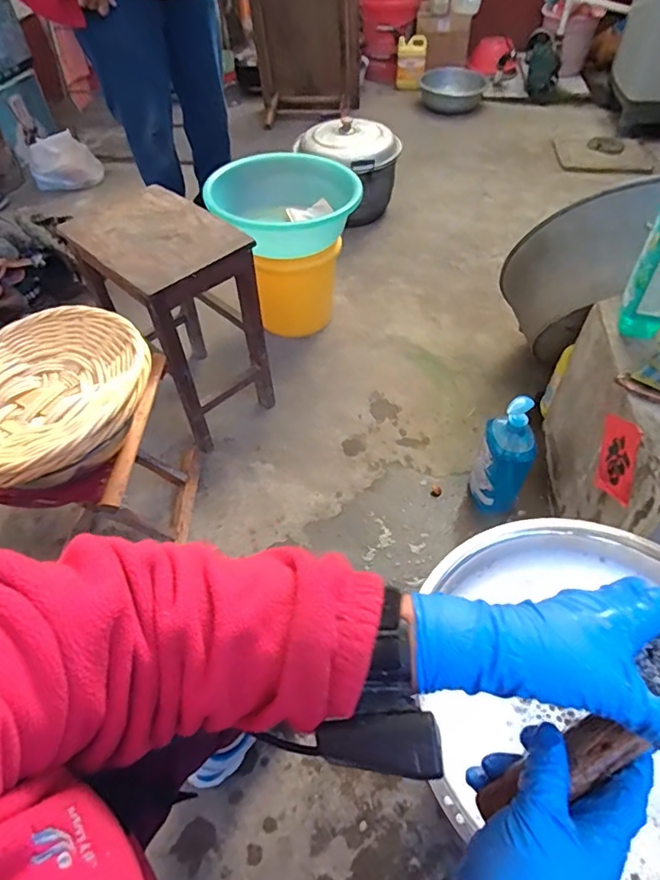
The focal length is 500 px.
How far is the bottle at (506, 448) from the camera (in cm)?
98.3
